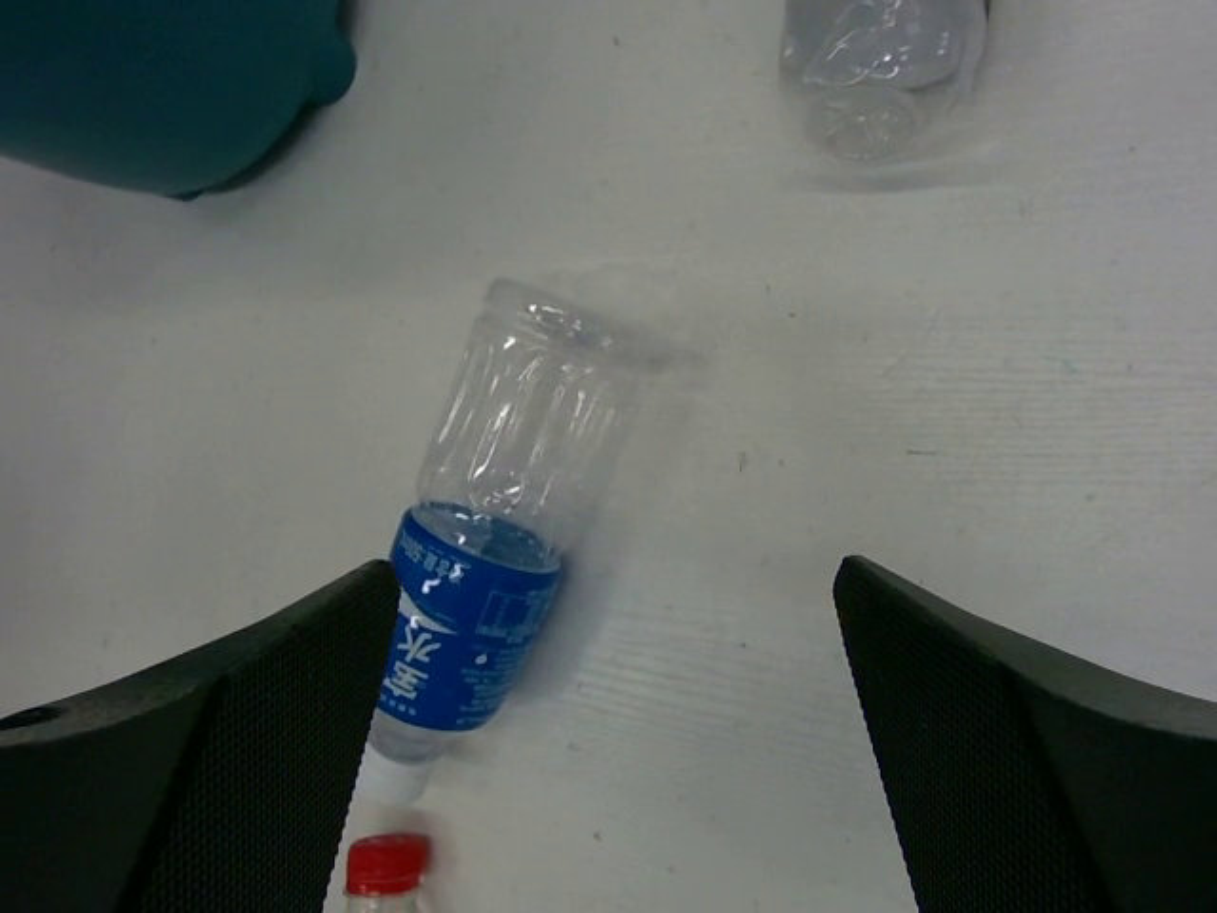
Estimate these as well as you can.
The span of the blue-labelled bottle seen at (529, 432) from edge to edge is 0.061 m.
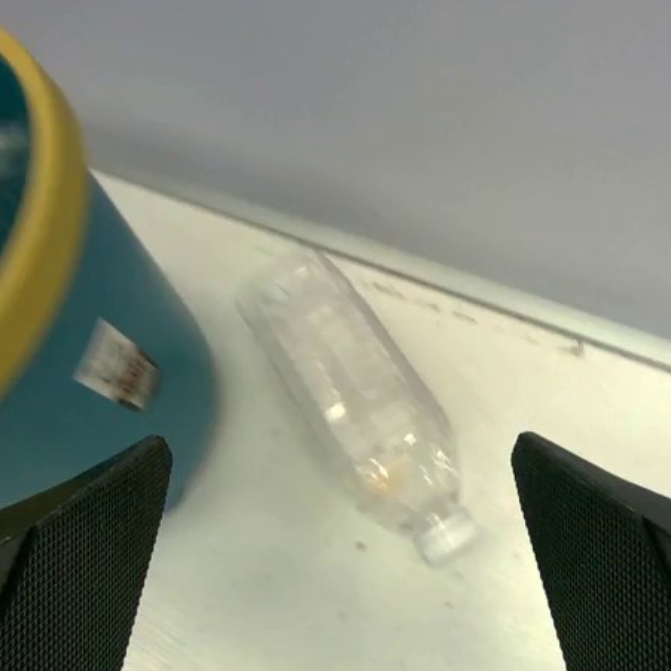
The span of the bottle seen at (366, 403) from edge to edge is 0.075 m.
